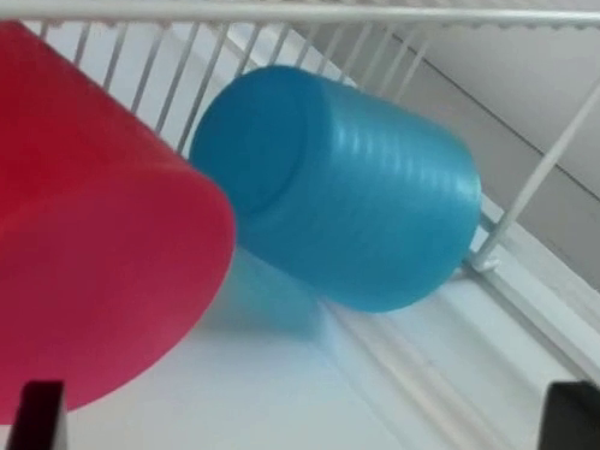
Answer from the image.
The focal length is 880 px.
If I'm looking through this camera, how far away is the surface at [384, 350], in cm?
34.6

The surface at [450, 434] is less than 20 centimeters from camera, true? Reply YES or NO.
NO

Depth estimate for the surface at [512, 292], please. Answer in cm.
39.7

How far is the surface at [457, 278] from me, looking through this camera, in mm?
394

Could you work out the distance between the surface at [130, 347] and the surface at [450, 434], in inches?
5.8

